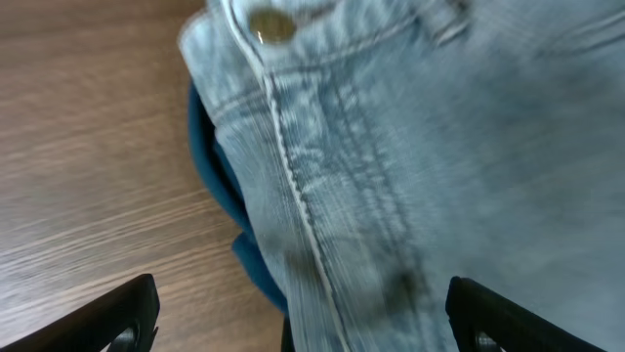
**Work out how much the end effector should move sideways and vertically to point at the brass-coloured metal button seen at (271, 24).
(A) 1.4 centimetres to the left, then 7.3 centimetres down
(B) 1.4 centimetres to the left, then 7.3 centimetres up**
(B) 1.4 centimetres to the left, then 7.3 centimetres up

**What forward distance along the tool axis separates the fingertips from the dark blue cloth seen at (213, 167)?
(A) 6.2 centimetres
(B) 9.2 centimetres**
(A) 6.2 centimetres

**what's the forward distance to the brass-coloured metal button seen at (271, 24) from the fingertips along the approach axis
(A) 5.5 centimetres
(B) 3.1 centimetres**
(A) 5.5 centimetres

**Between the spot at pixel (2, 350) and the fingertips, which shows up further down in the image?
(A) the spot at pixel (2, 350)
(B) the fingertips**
(A) the spot at pixel (2, 350)

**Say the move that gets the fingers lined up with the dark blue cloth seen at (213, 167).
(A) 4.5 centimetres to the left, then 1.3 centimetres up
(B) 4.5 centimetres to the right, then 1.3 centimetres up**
(A) 4.5 centimetres to the left, then 1.3 centimetres up

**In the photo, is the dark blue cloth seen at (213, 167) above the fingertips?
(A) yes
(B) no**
(A) yes

